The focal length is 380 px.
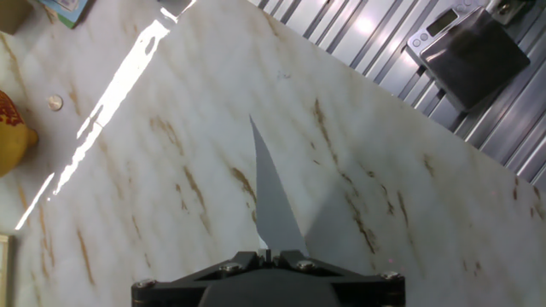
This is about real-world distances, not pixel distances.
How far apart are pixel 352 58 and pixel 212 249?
1.122ft

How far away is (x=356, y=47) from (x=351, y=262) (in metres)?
0.301

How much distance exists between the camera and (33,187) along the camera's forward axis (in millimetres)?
606

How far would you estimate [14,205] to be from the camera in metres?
0.611

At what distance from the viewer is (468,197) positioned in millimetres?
518

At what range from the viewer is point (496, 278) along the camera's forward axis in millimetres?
513

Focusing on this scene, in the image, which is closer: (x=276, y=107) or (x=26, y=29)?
(x=276, y=107)

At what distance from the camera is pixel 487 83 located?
19.77 inches

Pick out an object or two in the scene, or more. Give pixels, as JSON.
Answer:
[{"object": "paper", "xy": [272, 205]}]

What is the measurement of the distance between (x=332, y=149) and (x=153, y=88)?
0.282 metres

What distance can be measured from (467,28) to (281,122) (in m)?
0.273

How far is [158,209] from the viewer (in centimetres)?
57.9

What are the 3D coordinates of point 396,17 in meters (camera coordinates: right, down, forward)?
(0.167, -0.182, 0.533)

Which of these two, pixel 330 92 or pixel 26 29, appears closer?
pixel 330 92

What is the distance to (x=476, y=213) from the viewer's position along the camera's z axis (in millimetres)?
517

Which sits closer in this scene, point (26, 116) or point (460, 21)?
point (460, 21)

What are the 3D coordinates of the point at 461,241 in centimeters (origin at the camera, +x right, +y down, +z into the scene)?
(25.0, 12.3, 51.9)

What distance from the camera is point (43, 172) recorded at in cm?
60.4
